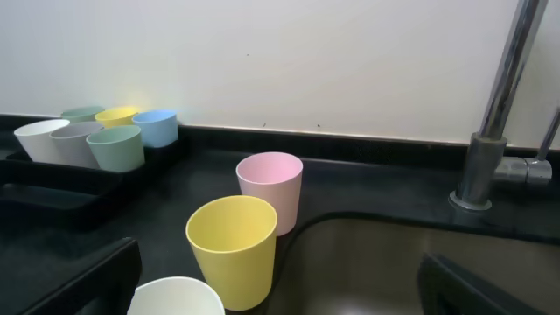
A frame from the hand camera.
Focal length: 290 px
I want to know how far the pink cup at (270, 189) is from the camera. Report lengths in mm.
About 313 millimeters.

Euclidean distance, fingertips → the faucet at (506, 96)? Report lengths in mm.
About 375 millimeters.

What is the lateral distance, with direction, from the gripper tips to the pink cup at (270, 189)? Report lengths in mm.
22 millimeters left.

